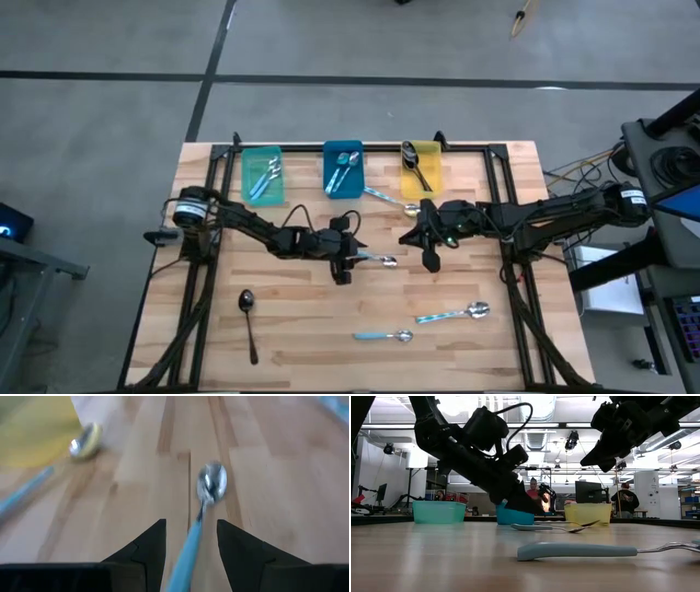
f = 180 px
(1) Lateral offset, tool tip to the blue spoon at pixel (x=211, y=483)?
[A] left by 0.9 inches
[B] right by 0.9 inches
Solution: [B] right by 0.9 inches
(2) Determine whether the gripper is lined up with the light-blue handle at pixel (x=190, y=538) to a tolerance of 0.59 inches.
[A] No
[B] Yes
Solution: [A] No
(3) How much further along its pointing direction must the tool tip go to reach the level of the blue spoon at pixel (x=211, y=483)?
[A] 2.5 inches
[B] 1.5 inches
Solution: [A] 2.5 inches
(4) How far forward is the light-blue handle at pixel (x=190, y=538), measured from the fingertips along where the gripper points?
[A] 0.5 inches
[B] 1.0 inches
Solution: [B] 1.0 inches
